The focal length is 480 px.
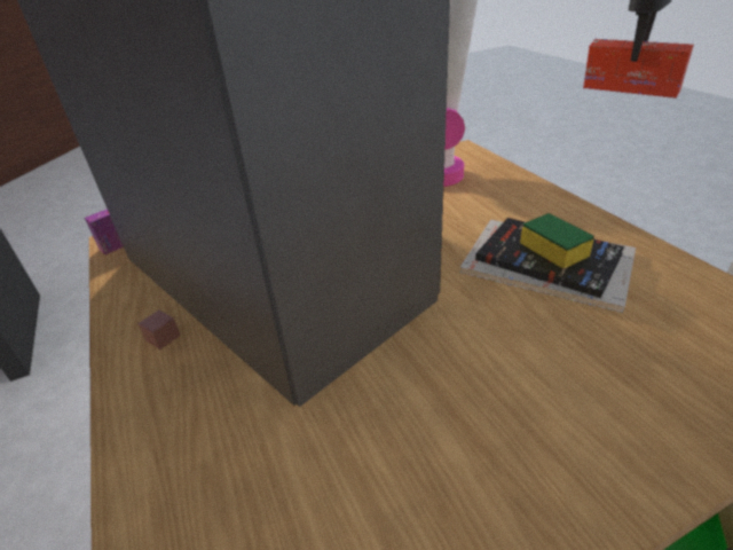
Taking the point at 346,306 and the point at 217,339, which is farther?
the point at 217,339

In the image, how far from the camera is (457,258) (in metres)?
0.824

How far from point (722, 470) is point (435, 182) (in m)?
0.435

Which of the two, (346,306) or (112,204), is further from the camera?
(112,204)

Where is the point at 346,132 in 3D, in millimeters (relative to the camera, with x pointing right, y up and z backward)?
(-20, 139, -471)

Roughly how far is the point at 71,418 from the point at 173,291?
4.505 feet

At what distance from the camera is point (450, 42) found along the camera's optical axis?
89.6 cm

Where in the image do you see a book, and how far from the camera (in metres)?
[541,268], 0.743 metres

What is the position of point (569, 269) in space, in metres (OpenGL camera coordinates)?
(0.310, 0.008, -0.736)

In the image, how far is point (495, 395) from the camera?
0.585m

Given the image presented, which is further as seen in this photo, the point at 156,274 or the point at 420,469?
the point at 156,274

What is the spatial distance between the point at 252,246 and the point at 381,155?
17.2 cm

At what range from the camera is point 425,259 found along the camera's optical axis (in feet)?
2.181

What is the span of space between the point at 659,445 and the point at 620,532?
0.119 meters

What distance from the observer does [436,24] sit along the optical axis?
19.78 inches

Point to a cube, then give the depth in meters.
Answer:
(159, 329), 0.675 meters

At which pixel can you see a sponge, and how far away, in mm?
(557, 240), 734 mm

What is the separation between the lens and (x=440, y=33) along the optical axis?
1.678 ft

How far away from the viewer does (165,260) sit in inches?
27.94

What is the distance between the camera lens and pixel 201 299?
0.670 m

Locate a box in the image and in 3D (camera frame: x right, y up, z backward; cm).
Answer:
[640,75], at (55.1, 40.2, -96.9)
